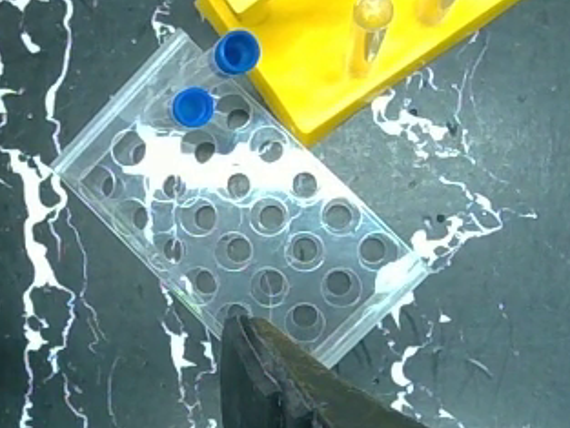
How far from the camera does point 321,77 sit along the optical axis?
1.064ft

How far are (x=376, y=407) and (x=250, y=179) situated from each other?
21.0 centimetres

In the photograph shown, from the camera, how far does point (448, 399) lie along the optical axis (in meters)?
0.332

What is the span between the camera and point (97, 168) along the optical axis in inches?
12.07

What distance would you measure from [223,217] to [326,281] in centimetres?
4.6

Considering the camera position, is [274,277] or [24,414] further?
[24,414]

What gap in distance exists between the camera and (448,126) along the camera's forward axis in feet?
1.099

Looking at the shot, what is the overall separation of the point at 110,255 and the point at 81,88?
75 mm

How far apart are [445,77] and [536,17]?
0.041 meters

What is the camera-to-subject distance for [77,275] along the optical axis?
1.106 feet

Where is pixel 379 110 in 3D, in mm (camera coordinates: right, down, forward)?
(36, -42, 337)

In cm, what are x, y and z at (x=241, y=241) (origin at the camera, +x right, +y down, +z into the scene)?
(-1.8, 1.1, 30.6)

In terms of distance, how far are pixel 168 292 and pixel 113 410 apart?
5.7cm

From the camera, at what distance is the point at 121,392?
0.335 m

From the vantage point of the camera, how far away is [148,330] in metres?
0.336

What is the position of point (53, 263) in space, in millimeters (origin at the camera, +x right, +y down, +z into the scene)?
(-102, 22, 338)

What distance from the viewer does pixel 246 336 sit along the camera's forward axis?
12.9 cm

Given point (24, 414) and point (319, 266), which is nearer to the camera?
point (319, 266)

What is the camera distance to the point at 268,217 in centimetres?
30.5

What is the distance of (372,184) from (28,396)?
175mm
